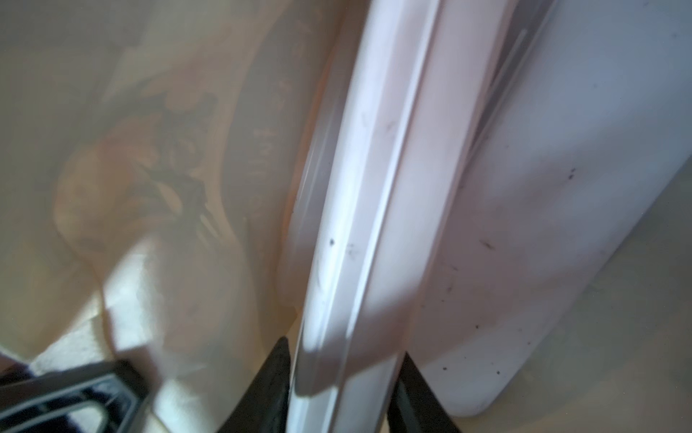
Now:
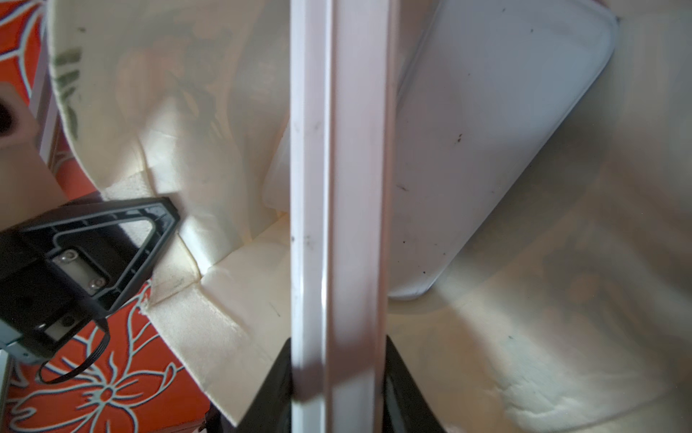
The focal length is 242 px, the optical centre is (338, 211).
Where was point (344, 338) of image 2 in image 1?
moved
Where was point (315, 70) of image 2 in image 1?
moved
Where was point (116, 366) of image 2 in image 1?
out of view
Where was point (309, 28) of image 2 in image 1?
moved
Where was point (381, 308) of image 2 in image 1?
moved
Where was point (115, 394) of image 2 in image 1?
out of view
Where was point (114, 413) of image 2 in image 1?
out of view
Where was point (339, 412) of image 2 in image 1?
moved
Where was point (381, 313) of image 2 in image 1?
moved
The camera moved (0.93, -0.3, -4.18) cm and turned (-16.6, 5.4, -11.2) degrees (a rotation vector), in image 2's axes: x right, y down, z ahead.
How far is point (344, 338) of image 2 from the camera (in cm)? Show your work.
Match in image 1: it moved, so can't triangulate
Estimated depth ≈ 6.7 cm
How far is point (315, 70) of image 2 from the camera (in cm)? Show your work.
Match in image 1: it moved, so can't triangulate
Estimated depth ≈ 6.2 cm
